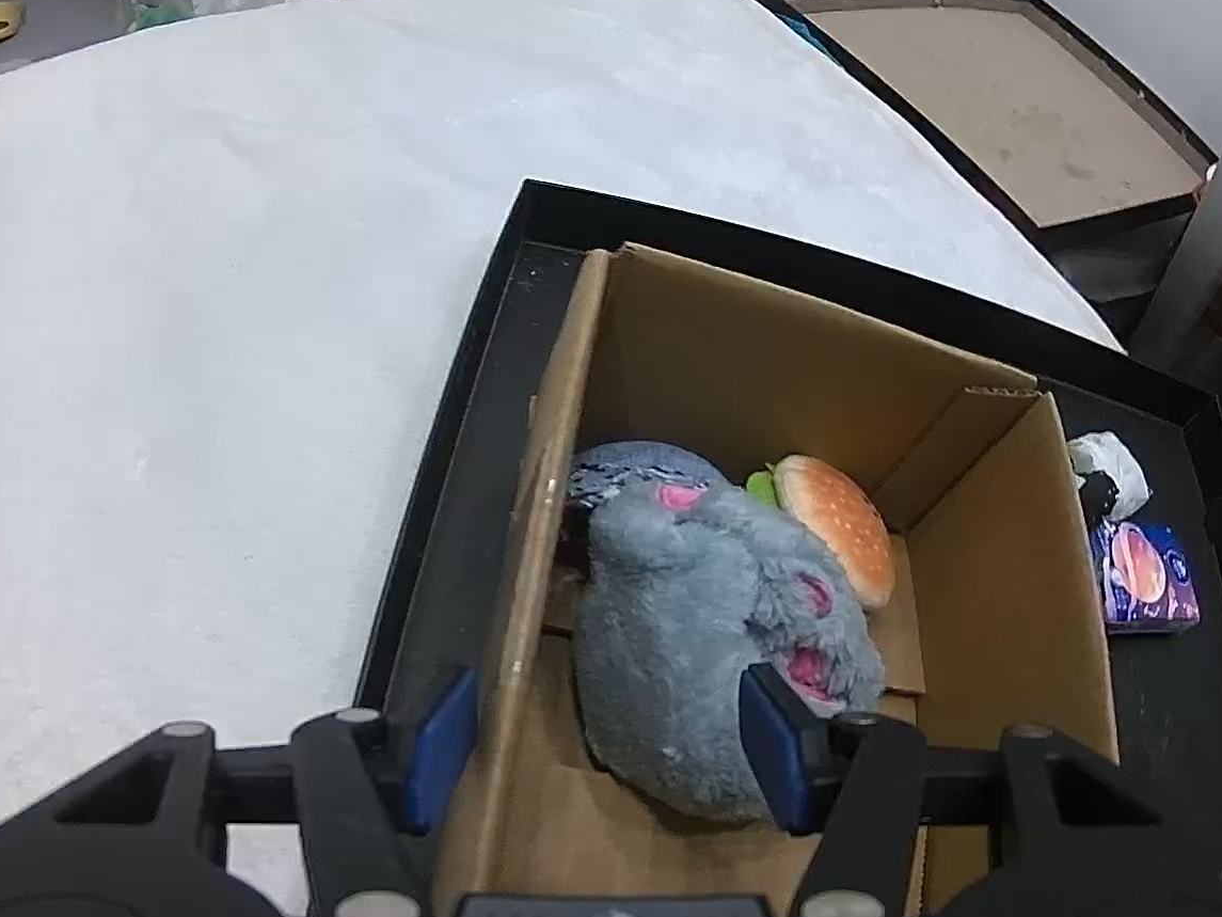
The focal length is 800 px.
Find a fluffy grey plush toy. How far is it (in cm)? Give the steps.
Pixel: (705, 587)
Edge pixels: (707, 818), (749, 497)
Span in pixels = √((749 - 707)² + (818 - 497)²) = 324 px
Physical span ≈ 8.1 cm
Depth = focal length · physical span / span in pixels = 800 · 8.1 / 324 = 20.0 cm
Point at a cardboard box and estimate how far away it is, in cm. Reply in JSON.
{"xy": [724, 365], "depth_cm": 23.1}
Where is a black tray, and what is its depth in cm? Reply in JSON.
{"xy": [1204, 697], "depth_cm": 28.5}
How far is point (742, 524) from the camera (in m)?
0.194
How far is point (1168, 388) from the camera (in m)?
0.359
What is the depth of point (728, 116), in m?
0.457
